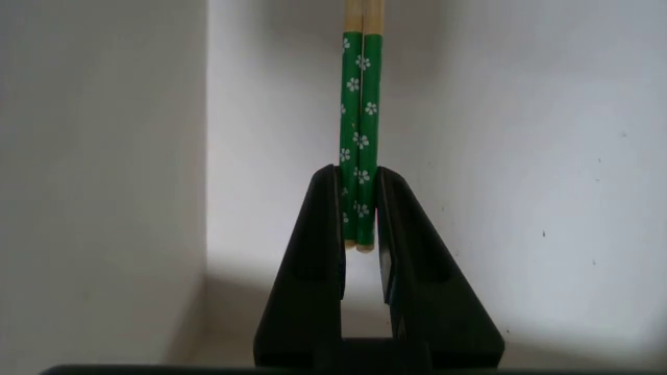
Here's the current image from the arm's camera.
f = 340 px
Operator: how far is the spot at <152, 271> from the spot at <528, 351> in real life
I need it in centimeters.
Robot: 26.5 cm.
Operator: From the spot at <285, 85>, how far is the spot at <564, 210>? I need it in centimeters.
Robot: 18.6 cm.
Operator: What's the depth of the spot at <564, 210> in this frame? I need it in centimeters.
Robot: 20.9 cm.
